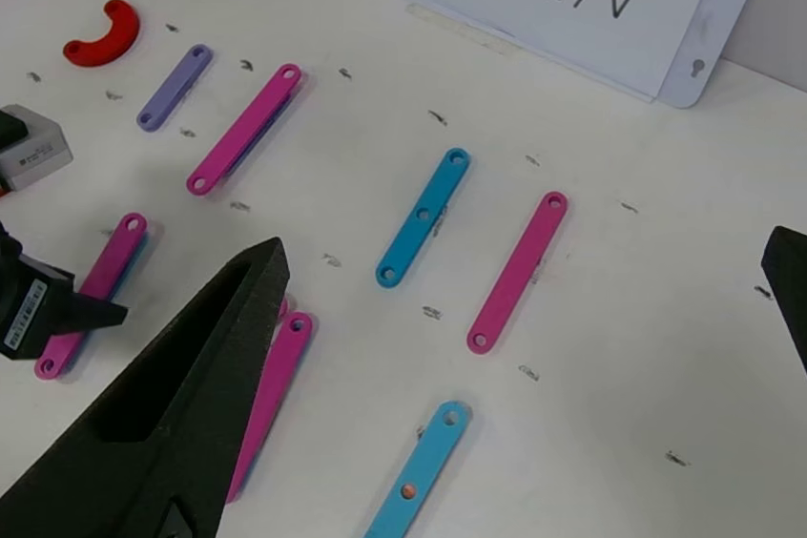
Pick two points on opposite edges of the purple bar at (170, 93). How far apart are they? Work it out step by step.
Actual size ≈ 8.7 cm
Endpoints: (143, 129), (206, 46)
Apparent size = √((206 - 143)² + (129 - 46)²) = 104 px
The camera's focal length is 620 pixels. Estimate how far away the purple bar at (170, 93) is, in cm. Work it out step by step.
Depth = focal length · actual size / apparent size = 620 · 8.7 / 104 = 51.9 cm
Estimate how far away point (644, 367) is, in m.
0.401
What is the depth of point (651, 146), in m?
0.458
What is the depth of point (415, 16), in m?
0.517
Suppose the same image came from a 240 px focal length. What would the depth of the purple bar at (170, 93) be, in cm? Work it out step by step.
Depth = focal length · actual size / apparent size = 240 · 8.7 / 104 = 20.1 cm
